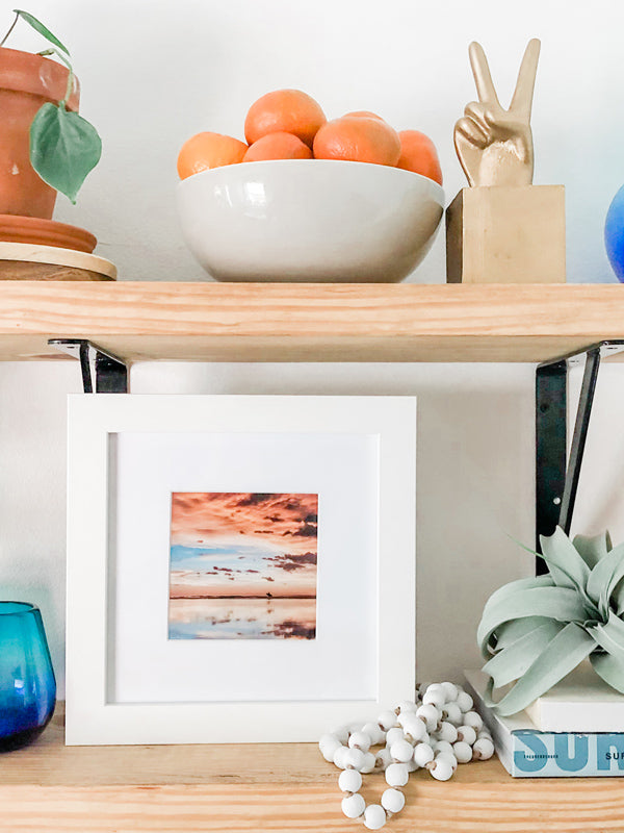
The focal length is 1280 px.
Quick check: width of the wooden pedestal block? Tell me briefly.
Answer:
I'd say 7.7 centimetres.
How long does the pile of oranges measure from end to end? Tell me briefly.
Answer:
My estimate is 20.1 centimetres.
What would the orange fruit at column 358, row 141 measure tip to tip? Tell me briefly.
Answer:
6.9 centimetres, roughly.
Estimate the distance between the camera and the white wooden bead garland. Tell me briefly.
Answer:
Estimated at 99.0 centimetres.
